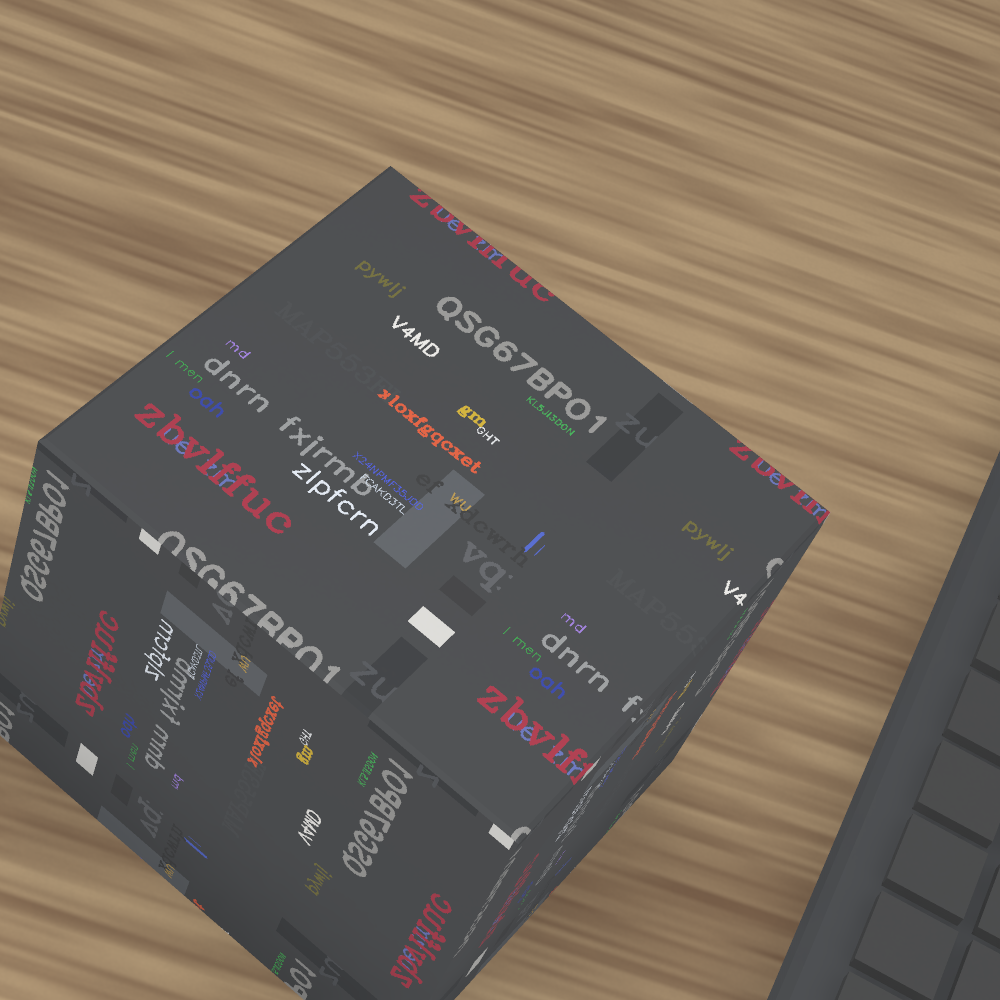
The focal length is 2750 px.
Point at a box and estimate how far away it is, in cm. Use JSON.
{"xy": [381, 598], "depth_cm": 43.0}
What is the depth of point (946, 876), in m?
0.515
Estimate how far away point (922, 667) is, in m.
0.546
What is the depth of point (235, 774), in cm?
45.3
